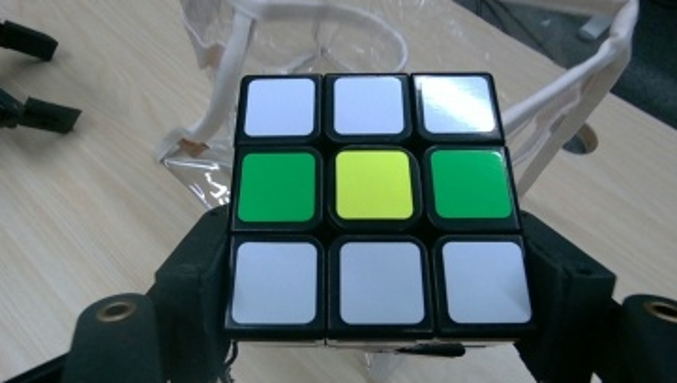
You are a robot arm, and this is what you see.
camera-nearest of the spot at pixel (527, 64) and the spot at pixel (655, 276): The spot at pixel (655, 276)
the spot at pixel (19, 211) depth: 299 millimeters
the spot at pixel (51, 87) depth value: 363 millimeters
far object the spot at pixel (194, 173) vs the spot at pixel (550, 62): The spot at pixel (550, 62)
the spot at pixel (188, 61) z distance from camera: 394 millimeters
